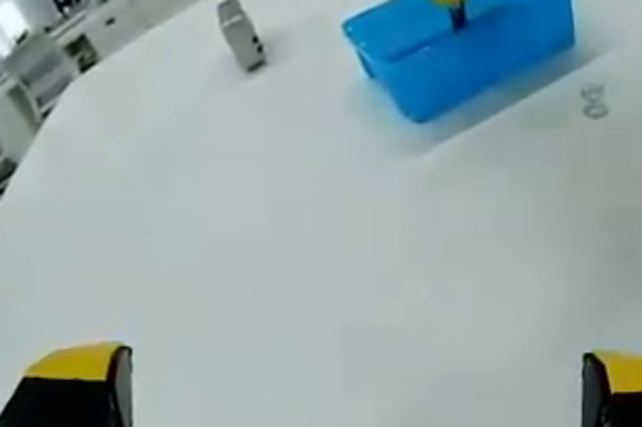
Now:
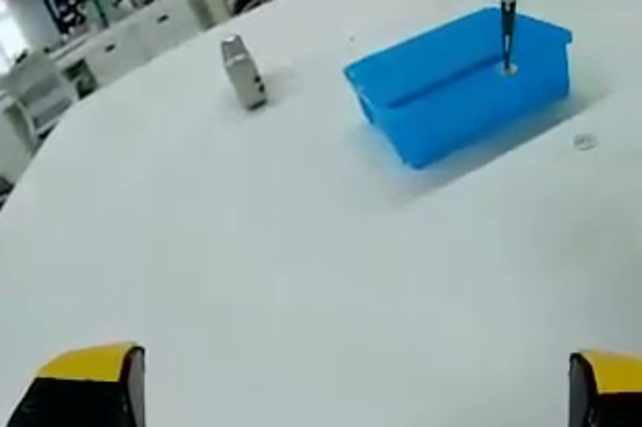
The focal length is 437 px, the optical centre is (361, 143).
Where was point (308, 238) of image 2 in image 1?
[308, 198]
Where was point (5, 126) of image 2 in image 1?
[8, 108]
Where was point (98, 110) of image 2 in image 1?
[97, 86]
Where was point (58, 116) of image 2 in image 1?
[59, 94]
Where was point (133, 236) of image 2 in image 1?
[132, 205]
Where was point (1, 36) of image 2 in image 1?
[0, 19]
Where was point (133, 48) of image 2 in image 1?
[132, 20]
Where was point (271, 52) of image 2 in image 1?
[269, 13]
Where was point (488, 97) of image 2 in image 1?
[490, 48]
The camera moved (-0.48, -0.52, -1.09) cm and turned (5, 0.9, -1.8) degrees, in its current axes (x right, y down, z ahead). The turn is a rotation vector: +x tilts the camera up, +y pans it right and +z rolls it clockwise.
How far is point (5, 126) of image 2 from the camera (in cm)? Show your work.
In image 1: (8, 108)
Lens distortion: too large to triangulate
Depth ≈ 224.9 cm
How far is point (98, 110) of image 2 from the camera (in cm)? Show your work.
In image 1: (97, 86)
Lens distortion: too large to triangulate
Depth ≈ 82.7 cm
